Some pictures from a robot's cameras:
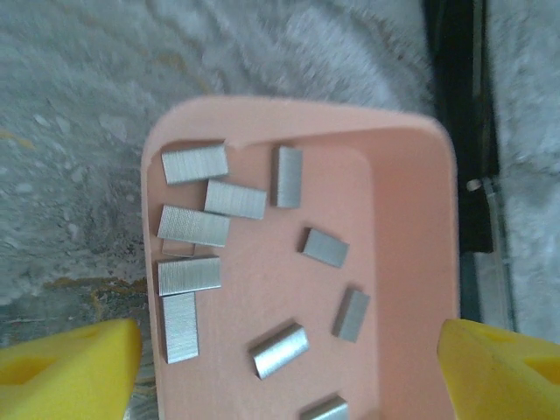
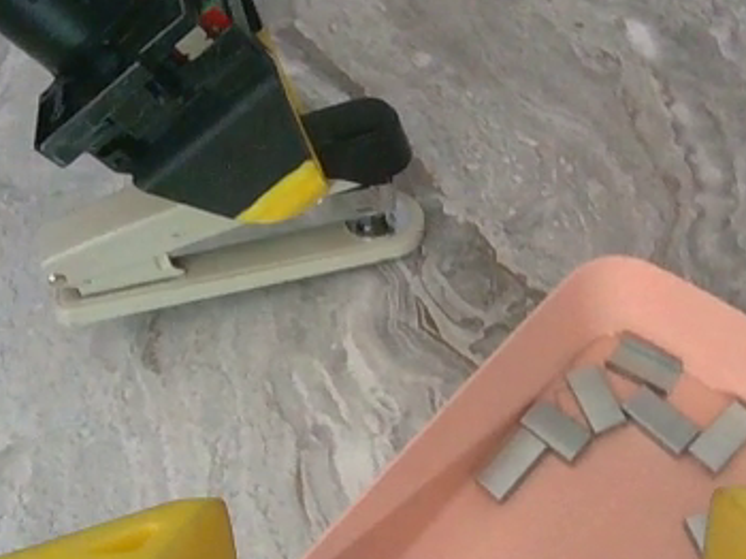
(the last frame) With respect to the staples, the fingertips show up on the left side of the frame.
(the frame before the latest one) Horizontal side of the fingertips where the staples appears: left
